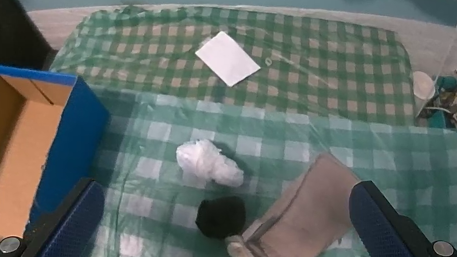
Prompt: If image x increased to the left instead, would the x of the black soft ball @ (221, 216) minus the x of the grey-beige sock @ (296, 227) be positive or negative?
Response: positive

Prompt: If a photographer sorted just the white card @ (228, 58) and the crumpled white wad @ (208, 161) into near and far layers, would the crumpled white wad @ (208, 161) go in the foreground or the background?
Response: the foreground

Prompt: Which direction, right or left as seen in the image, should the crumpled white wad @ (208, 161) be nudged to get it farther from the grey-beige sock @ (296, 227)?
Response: left

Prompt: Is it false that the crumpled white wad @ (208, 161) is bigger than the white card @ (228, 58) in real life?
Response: yes

